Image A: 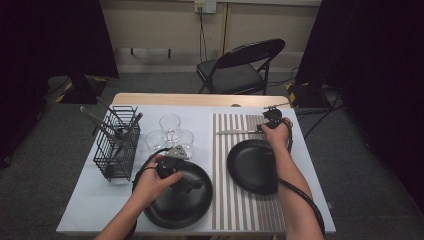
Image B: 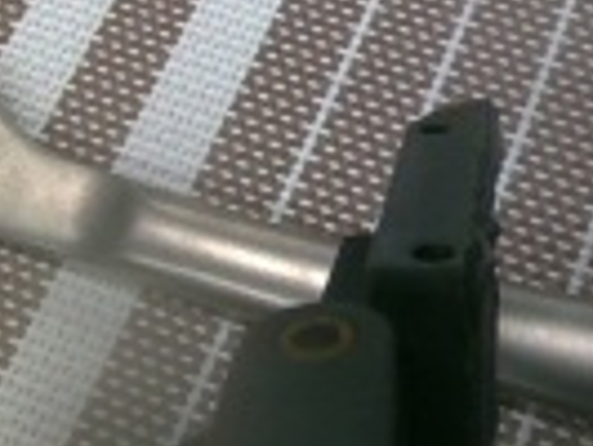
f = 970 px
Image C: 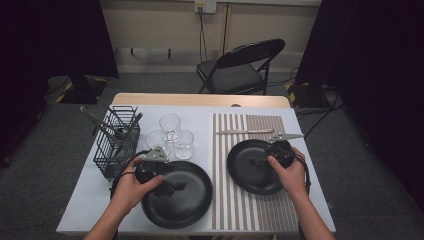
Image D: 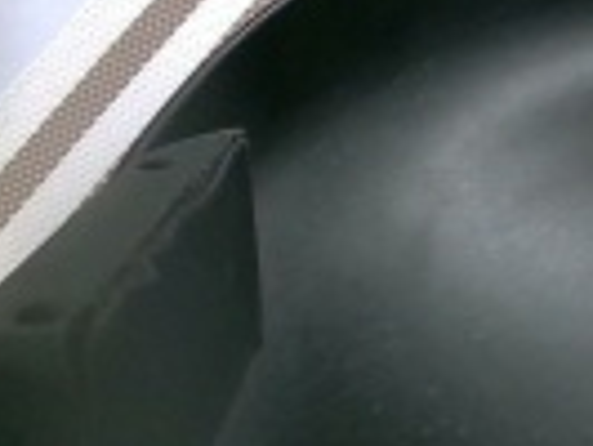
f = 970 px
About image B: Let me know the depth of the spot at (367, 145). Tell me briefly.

12.7 cm, roughly.

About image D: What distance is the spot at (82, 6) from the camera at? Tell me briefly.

Somewhere near 24.0 cm.

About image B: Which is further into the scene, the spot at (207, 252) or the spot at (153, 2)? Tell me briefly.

The spot at (153, 2) is further away.

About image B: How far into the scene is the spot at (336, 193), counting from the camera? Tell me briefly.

Close to 12.5 cm.

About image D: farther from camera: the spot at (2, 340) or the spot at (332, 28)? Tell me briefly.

I'd go with the spot at (332, 28).

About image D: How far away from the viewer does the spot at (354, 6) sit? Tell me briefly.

That's 18.3 cm.

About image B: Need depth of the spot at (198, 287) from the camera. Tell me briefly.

The depth is 10.7 cm.

